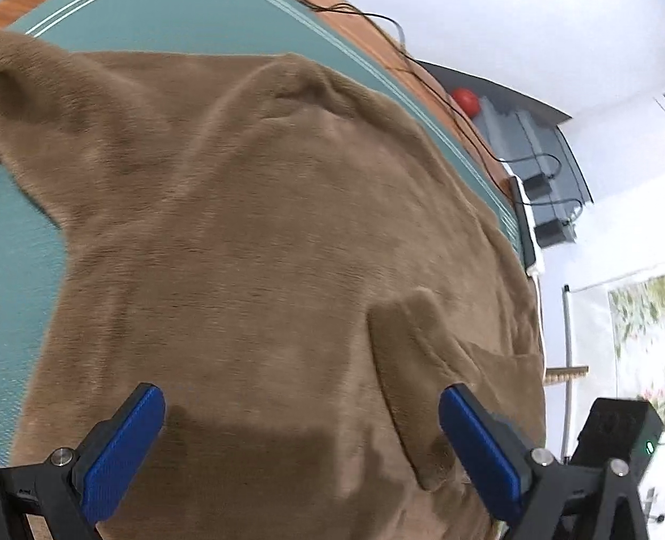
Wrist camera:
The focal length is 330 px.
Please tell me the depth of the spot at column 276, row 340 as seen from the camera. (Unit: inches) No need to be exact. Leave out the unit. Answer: 7
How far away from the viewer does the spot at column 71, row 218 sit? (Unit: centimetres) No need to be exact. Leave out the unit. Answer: 11
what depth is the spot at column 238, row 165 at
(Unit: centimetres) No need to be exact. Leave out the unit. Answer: 18
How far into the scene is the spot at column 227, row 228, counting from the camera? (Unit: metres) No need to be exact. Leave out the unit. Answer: 0.17
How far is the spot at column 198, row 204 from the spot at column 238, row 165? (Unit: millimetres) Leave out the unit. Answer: 40
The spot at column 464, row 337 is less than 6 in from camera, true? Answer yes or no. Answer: No.
